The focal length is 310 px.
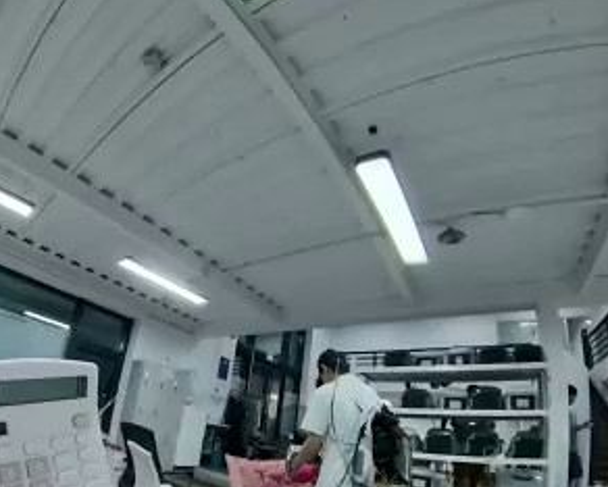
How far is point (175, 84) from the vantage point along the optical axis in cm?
177.1

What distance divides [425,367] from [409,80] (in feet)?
7.963

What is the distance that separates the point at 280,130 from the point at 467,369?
2561 mm

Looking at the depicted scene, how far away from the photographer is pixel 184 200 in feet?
8.625

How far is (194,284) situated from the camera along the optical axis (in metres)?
3.875

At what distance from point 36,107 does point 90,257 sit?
222.5 cm

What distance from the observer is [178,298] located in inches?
170.44

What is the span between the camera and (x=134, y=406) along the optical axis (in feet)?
11.253

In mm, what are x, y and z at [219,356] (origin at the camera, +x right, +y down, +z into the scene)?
(-1449, 1931, 5068)

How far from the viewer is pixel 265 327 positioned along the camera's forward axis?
4.483 metres

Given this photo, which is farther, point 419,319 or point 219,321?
point 219,321

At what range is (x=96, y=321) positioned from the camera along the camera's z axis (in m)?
3.917

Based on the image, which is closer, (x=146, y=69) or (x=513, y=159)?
(x=146, y=69)

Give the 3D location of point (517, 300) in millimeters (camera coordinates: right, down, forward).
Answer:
(2312, 475, 3169)

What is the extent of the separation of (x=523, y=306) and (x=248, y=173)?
3.085m

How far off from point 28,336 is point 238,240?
3135 mm

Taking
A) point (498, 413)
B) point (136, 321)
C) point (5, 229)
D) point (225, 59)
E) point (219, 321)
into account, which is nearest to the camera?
point (225, 59)

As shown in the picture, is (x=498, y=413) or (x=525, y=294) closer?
(x=498, y=413)

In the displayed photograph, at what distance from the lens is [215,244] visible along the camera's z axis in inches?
125.12

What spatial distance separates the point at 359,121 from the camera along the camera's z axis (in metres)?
1.993

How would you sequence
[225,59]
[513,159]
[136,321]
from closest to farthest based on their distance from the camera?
[225,59]
[513,159]
[136,321]

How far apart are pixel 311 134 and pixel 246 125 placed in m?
0.474

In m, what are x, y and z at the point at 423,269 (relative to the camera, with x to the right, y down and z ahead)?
(1.237, 0.228, 3.279)
